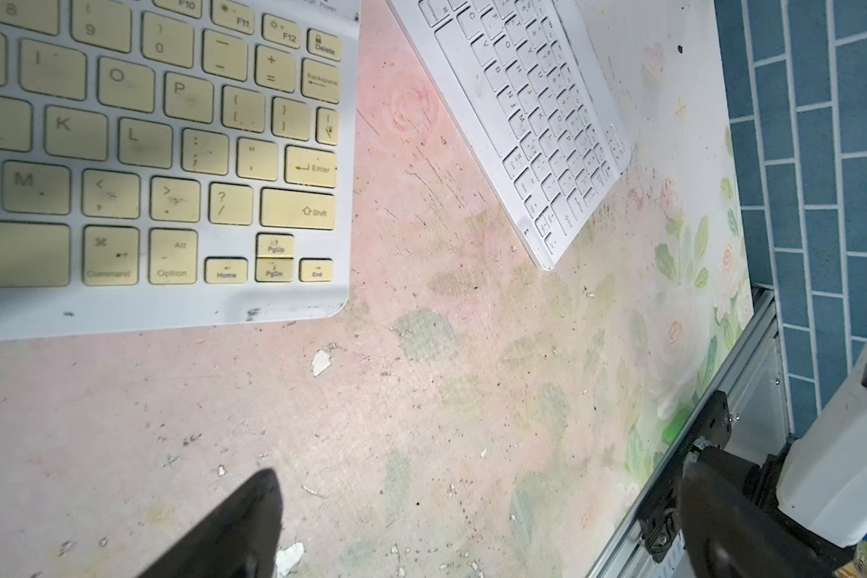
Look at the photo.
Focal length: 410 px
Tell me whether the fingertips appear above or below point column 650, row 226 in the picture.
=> below
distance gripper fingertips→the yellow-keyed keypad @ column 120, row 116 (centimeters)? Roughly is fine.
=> 16cm
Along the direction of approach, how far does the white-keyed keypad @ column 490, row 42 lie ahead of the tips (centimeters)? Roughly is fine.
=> 23cm
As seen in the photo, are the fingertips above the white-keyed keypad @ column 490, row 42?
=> no
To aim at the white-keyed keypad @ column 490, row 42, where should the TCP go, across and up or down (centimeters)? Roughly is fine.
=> 1cm to the right, 8cm up
